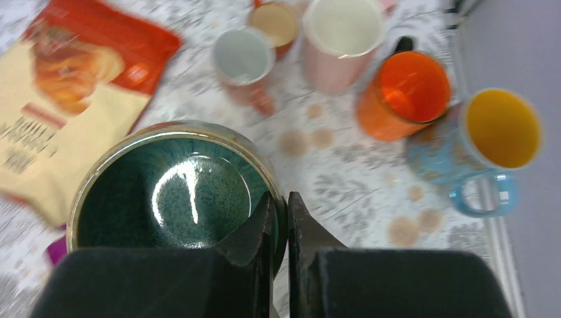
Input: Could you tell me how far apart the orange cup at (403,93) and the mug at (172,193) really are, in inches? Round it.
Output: Approximately 13 in.
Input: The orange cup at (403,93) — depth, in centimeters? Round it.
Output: Close to 39 cm.
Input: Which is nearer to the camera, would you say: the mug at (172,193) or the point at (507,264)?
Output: The mug at (172,193), I think.
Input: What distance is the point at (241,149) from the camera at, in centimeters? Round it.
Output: Around 13 cm.
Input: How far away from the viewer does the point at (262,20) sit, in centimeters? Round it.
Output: I'd estimate 36 cm.
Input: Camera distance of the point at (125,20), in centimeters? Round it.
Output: I'd estimate 38 cm.
